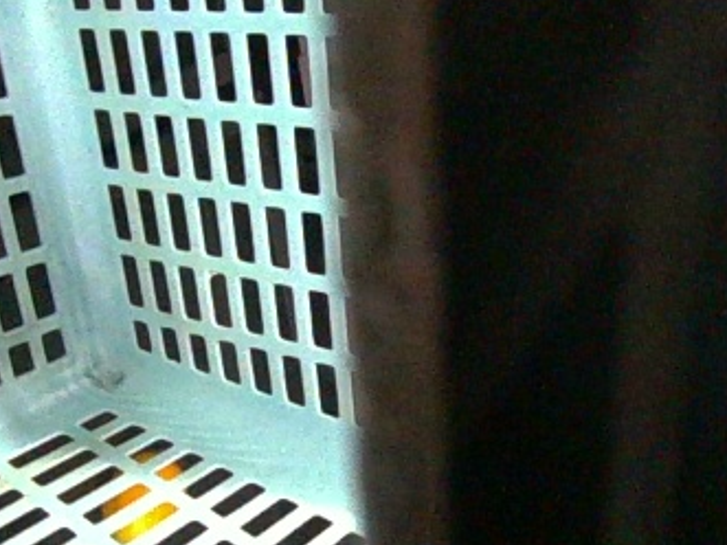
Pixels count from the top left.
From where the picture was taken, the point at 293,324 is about 301 mm away.
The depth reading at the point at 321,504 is 286 mm.
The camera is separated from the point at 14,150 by 320 mm.
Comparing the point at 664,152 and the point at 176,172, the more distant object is the point at 176,172.
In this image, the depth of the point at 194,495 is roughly 296 mm.
